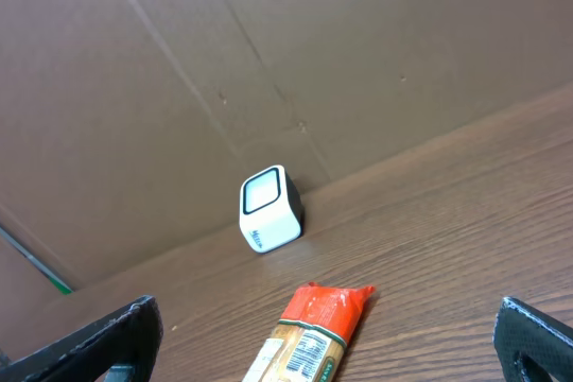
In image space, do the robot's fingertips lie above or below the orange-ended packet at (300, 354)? The robot's fingertips appear above the orange-ended packet at (300, 354) in the camera image.
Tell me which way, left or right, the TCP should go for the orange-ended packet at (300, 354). Relative to my fingers, the orange-ended packet at (300, 354) is on my left.
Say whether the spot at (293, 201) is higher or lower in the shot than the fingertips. The spot at (293, 201) is higher in the shot.
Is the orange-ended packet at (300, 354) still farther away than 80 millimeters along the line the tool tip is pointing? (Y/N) Y
